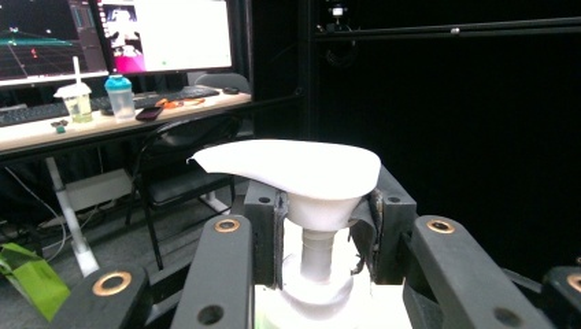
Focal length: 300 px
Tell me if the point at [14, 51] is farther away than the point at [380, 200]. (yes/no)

yes

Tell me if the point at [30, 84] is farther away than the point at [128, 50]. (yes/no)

no

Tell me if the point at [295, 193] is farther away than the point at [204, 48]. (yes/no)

no

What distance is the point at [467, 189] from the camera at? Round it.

116 centimetres

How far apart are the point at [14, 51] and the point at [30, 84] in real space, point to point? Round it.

13 centimetres

